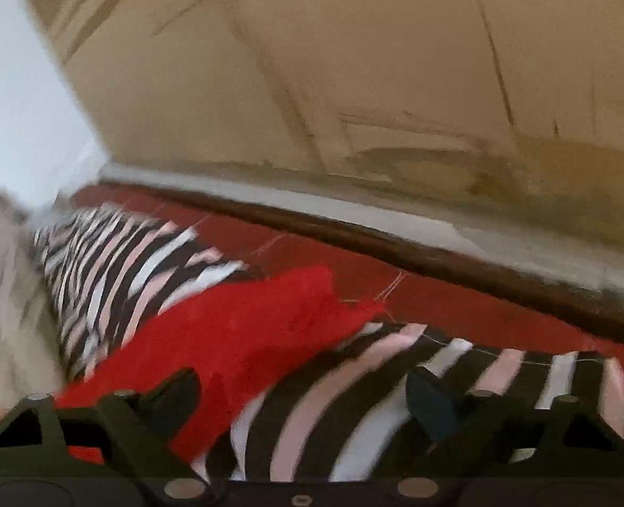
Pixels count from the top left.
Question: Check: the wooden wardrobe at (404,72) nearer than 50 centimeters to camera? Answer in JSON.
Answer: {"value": true}

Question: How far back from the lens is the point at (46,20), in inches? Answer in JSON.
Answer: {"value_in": 31.3}

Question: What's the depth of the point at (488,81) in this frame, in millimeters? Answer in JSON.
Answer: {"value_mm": 253}

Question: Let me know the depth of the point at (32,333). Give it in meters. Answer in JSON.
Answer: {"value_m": 0.293}

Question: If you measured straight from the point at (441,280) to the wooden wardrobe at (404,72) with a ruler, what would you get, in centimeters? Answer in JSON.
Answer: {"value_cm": 17.4}

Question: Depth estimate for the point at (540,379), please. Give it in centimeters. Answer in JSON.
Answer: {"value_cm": 15.1}

